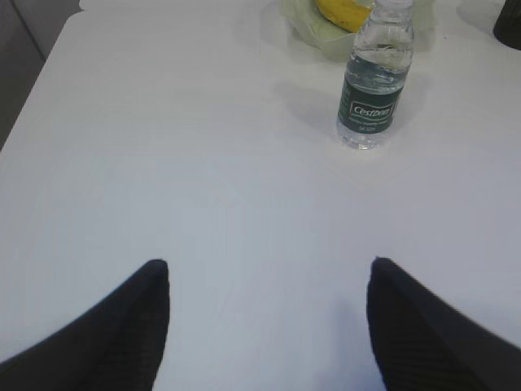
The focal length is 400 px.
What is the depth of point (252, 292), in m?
0.35
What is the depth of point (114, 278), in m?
0.36
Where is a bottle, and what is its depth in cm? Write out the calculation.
Pixel: (378, 64)
Edges: (347, 63), (405, 80)
Size in the image = sqrt((405 - 347)^2 + (80 - 63)^2) = 60 px
Physical size: about 5.7 cm
Depth = focal length * physical size / size in the image = 400 * 5.7 / 60 = 38.0 cm
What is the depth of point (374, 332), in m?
0.11
